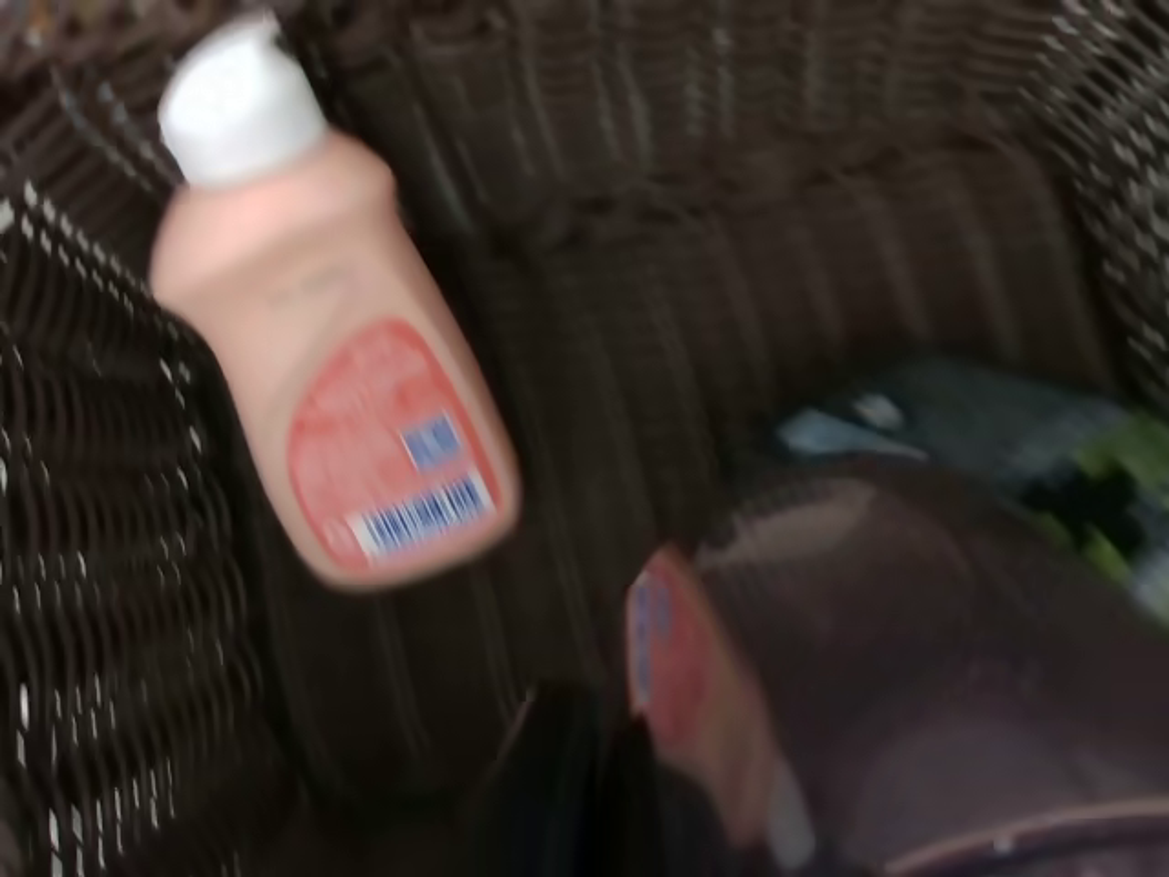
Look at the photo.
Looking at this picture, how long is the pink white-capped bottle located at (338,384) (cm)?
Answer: Approx. 11.4 centimetres
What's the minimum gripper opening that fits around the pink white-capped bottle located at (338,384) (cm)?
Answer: Approx. 4.4 centimetres
